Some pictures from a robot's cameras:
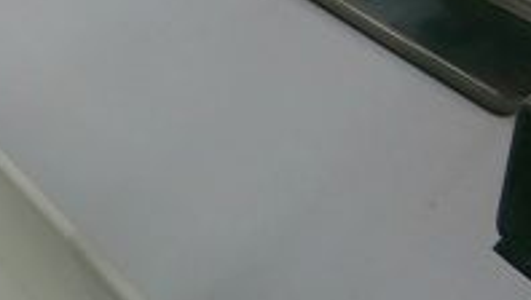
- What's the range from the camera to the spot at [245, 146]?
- I'd estimate 10.1 inches.
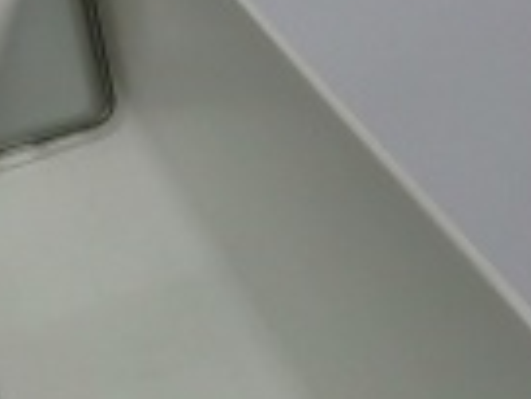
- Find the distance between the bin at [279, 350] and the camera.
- 9.9 inches.
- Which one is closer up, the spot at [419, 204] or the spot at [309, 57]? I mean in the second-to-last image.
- The spot at [419, 204], by the look of it.
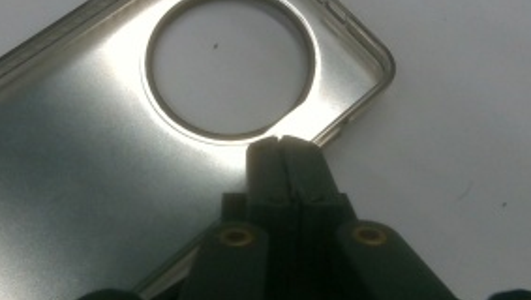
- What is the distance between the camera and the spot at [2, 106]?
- The depth is 4.8 inches.
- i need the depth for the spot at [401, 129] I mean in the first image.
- The camera is 10.7 inches from the spot at [401, 129].
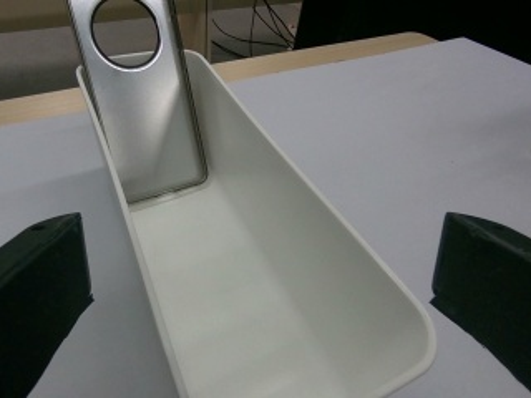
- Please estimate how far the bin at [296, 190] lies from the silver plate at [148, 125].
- roughly 5.9 inches
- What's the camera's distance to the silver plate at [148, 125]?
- Depth: 11.2 inches.
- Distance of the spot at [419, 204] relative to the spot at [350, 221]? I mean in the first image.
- Best guess: 1.2 inches.
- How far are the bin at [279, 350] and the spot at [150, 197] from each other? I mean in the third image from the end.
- roughly 3.0 inches
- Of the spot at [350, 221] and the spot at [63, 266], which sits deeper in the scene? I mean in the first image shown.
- Probably the spot at [350, 221].
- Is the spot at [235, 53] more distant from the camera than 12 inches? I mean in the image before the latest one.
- no
